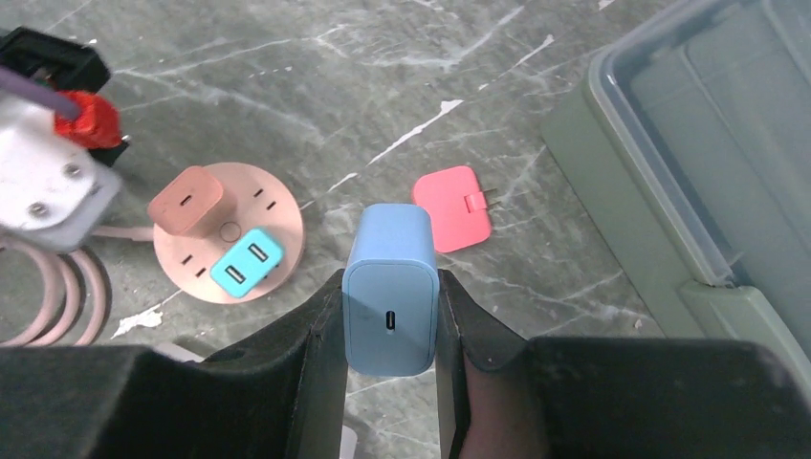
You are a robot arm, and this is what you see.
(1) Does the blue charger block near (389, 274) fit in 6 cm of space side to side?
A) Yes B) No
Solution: A
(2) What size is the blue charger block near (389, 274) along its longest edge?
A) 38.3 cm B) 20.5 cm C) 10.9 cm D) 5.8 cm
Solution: D
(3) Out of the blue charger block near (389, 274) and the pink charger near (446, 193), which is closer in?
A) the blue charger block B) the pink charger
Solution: A
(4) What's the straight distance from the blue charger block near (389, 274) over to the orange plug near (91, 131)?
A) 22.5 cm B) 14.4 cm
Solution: B
